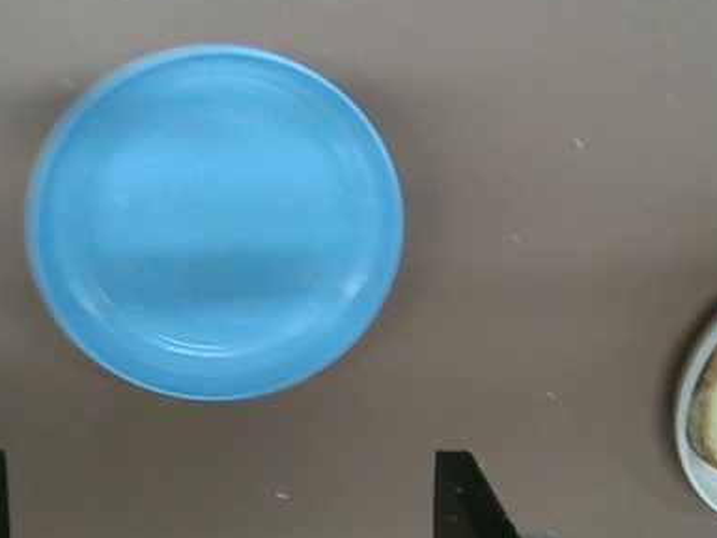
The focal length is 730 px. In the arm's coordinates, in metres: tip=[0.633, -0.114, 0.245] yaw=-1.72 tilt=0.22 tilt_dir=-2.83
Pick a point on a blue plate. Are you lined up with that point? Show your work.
Blue plate: pixel (215, 215)
Spot straight below the gripper: (205, 181)
Error right in the image ≈ 0.004 m
Error up in the image ≈ -0.020 m
Image right, in the arm's axes = (cos(yaw), sin(yaw)) = (cos(-1.72), sin(-1.72)) = (-0.149, -0.989)
Image up, in the arm's axes = (-sin(yaw), cos(yaw)) = (0.989, -0.149)
Move = error right × image right + error up × image up = 0.004 × (-0.149, -0.989) + (-0.020) × (0.989, -0.149) = (-0.020, -0.001) m
New position = tip + move = (0.633, -0.114) + (-0.020, -0.001) = (0.613, -0.115) m
Distance to move = √((-0.020)² + (-0.001)²) = 0.02002 m
Lined up (within 0.02 m)? 0.02002 ≥ 0.02, so no
